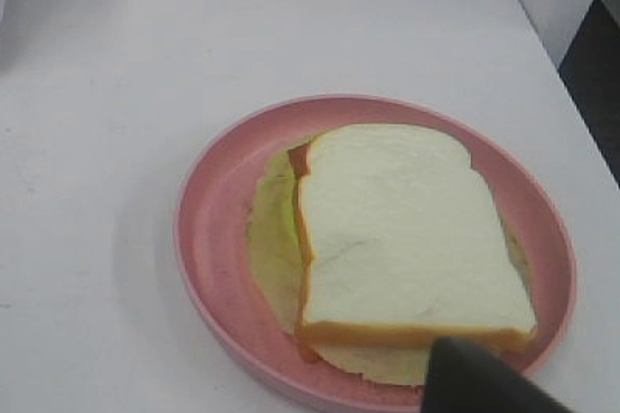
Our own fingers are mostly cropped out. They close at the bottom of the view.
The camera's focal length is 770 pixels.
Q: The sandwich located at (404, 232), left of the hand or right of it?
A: Right.
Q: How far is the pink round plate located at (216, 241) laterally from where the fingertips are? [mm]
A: 14 mm to the right.
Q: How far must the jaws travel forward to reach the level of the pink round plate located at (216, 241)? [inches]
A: Roughly 12 in.
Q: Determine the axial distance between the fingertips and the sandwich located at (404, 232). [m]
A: Roughly 0.25 m.
